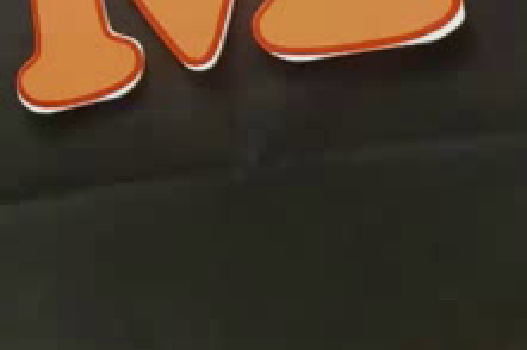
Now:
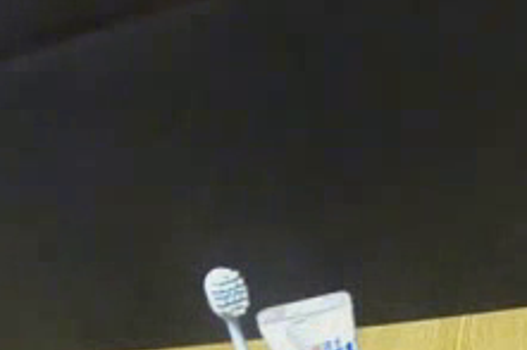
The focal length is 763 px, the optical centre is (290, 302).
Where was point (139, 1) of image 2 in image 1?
[91, 173]
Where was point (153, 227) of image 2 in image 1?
out of view
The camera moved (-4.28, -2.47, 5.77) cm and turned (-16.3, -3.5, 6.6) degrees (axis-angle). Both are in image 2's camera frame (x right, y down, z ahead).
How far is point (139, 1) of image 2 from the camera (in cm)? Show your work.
In image 1: (91, 173)
Lens distortion: too large to triangulate
Depth by eye ≈ 50.5 cm
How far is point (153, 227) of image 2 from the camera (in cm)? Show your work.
In image 1: out of view, so can't triangulate
Depth by eye ≈ 63.6 cm
